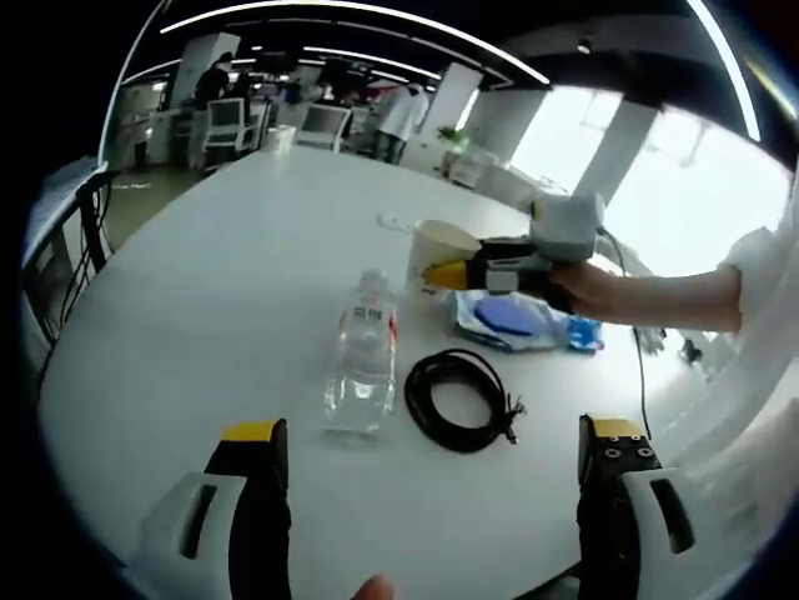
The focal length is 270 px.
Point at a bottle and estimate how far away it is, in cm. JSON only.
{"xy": [362, 356], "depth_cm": 19.3}
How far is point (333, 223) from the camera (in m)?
0.428
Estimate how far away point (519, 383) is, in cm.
30.6
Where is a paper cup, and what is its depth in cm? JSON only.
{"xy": [440, 243], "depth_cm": 26.4}
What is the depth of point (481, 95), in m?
4.365
